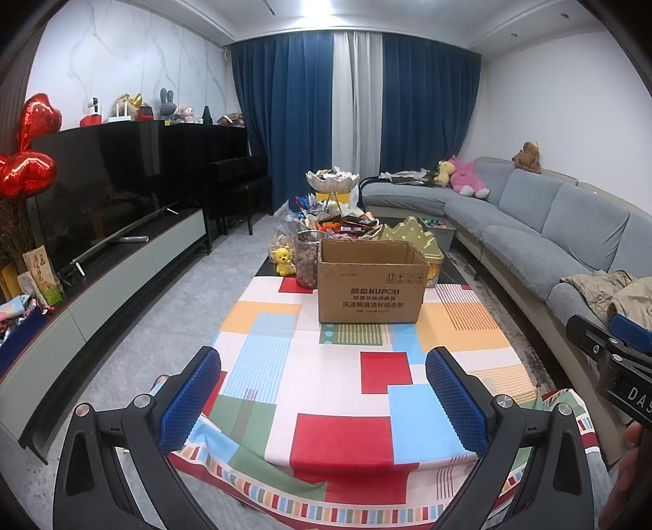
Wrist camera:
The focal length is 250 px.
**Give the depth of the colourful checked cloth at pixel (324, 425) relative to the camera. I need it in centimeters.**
About 34.6 cm from the camera.

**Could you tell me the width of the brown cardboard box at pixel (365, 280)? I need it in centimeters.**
Probably around 22.9 cm.

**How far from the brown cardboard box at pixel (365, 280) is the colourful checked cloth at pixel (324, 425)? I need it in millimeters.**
Just about 290 mm.

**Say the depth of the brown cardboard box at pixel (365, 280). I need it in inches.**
About 19.9 in.

